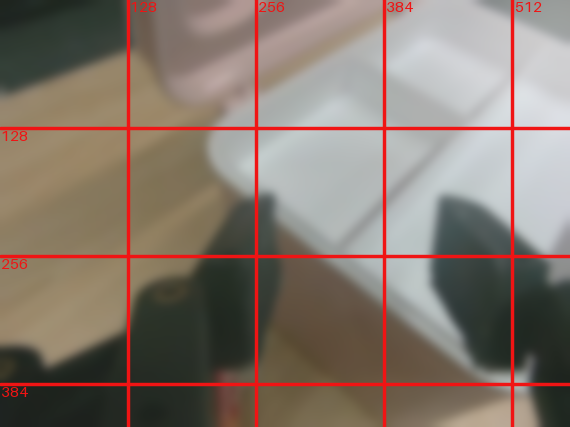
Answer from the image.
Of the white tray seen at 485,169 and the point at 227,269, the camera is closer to the point at 227,269.
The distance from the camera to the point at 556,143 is 0.213 m.
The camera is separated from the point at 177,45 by 0.152 m.
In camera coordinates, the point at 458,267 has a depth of 0.085 m.
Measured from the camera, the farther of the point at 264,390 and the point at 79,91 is the point at 79,91.
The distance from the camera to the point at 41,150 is 0.341 m.
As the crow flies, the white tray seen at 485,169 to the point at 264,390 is 0.178 m.
